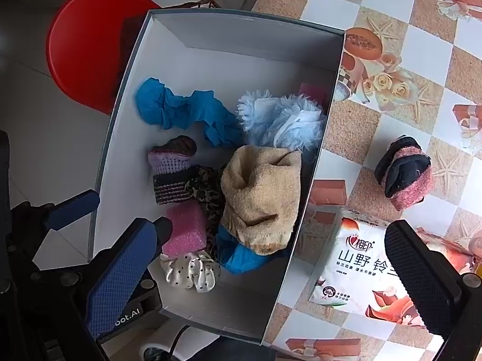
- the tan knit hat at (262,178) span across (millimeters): 54
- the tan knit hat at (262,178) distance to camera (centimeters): 18.5
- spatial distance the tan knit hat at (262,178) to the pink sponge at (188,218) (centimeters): 12.4
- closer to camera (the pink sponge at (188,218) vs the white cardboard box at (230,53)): pink sponge
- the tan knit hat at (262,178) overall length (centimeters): 8.2
